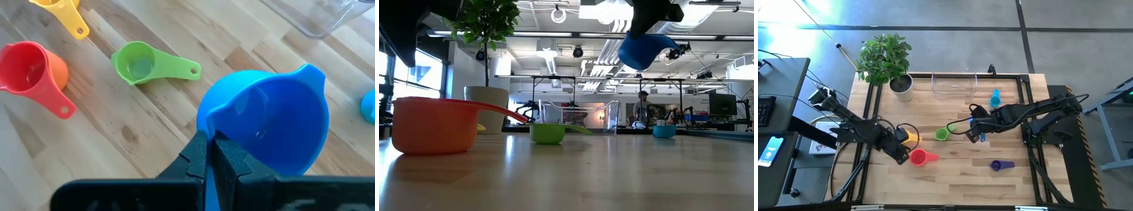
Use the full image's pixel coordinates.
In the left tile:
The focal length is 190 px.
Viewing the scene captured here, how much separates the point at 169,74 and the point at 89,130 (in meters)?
0.17

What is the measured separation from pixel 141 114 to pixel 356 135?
0.34 m

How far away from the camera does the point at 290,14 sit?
0.32 meters

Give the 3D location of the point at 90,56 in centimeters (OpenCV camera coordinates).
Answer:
(-18.2, -9.1, 34.1)

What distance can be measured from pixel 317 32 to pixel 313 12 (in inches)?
1.41

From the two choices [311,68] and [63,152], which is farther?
[63,152]

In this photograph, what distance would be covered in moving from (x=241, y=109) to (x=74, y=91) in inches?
12.22

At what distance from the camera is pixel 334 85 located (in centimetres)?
29.7

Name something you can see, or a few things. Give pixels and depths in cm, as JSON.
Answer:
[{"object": "blue measuring cup", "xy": [264, 122], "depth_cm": 15.0}, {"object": "handle joins", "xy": [205, 126], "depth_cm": 10.1}, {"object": "basket", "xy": [317, 14], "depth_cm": 31.3}]

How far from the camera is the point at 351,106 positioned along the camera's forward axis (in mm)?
291

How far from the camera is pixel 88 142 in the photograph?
1.049 feet

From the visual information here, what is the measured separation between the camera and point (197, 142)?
87 mm

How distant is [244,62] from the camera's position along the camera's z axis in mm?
315

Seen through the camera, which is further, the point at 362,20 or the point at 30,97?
the point at 362,20

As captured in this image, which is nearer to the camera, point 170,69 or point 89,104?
point 170,69

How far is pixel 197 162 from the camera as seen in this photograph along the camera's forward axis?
67mm

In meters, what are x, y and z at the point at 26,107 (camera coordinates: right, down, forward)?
(-0.296, 0.003, 0.338)

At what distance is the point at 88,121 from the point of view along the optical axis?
32.5 centimetres
